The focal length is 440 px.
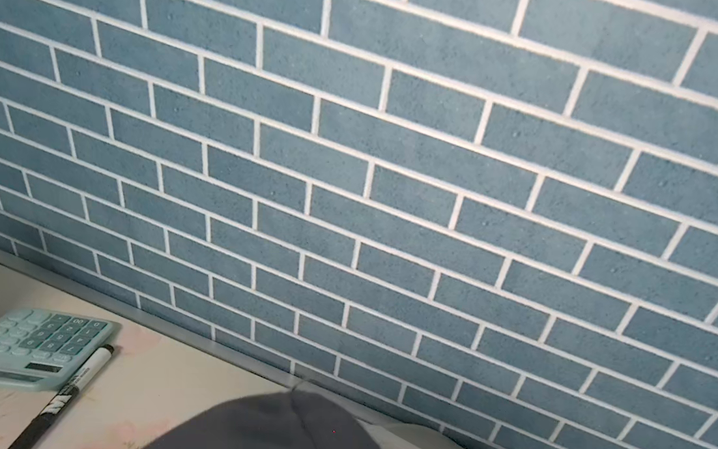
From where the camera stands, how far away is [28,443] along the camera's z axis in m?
0.46

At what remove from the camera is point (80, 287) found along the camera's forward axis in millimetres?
679

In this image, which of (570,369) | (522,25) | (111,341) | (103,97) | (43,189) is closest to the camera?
(522,25)

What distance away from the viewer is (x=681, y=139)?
0.34 metres

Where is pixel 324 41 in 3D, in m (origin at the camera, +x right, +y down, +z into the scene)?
(-0.027, -0.149, 0.426)

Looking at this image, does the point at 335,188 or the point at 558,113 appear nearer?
the point at 558,113

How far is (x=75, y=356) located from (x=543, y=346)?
1.779ft

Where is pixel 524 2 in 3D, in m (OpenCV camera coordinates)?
(0.131, -0.157, 0.356)

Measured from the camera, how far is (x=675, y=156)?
34.5 cm

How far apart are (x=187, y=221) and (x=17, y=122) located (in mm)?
241

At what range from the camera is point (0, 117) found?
619 millimetres

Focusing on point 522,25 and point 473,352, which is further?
point 473,352

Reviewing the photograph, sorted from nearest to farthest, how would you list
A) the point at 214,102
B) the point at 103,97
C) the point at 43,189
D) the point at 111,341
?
the point at 214,102
the point at 103,97
the point at 111,341
the point at 43,189

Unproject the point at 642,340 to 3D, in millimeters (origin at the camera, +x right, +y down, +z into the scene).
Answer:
(285, 108, 403)

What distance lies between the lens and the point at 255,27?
0.45m

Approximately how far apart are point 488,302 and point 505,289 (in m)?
0.02

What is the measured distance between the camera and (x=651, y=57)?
0.33m

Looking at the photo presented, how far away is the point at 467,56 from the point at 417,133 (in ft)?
0.24

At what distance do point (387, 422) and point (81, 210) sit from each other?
1.592ft

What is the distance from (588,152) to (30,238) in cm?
75.2

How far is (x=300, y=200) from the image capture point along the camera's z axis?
1.628 feet

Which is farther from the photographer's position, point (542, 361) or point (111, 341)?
point (111, 341)

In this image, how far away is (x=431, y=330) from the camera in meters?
0.49
